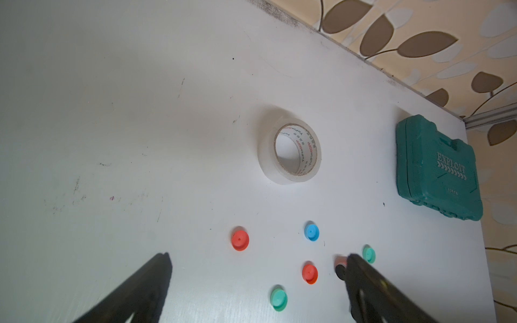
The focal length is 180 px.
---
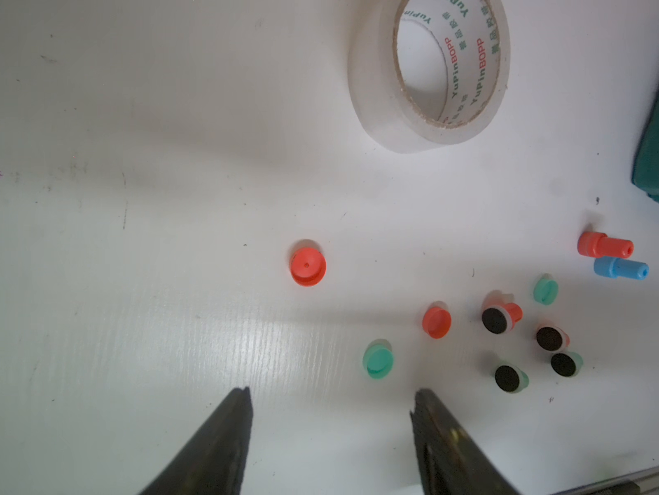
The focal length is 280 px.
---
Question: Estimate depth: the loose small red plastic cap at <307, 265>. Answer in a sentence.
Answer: As far as I can tell, the loose small red plastic cap at <307, 265> is 20.2 centimetres from the camera.

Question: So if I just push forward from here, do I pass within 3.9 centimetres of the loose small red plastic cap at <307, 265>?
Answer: yes

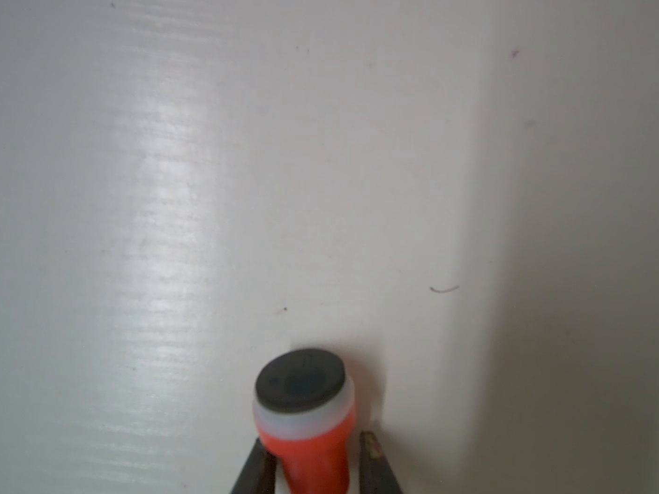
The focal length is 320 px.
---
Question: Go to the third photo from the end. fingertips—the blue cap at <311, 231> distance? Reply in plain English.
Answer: Distance from the fingertips to the blue cap at <311, 231>: 24.7 centimetres.

